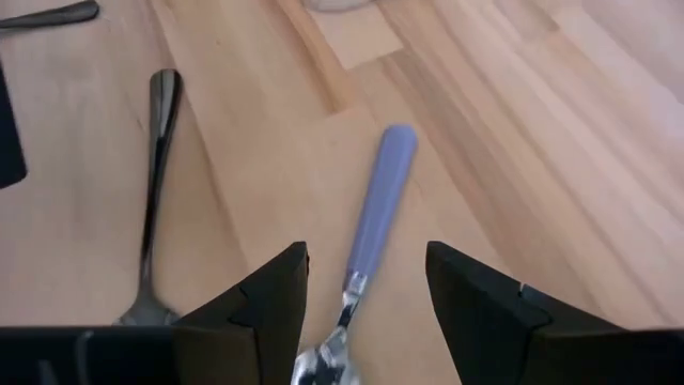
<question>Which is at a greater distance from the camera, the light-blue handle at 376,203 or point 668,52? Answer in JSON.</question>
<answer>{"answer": "point 668,52"}</answer>
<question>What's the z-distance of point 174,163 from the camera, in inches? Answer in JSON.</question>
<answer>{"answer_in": 7.6}</answer>
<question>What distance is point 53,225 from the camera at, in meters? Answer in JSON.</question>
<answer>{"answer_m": 0.181}</answer>
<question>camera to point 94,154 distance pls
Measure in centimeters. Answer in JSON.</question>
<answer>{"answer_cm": 19.7}</answer>
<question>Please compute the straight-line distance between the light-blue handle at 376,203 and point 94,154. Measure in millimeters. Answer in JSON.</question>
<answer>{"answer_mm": 163}</answer>
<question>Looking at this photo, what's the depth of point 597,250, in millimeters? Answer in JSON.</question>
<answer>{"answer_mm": 167}</answer>
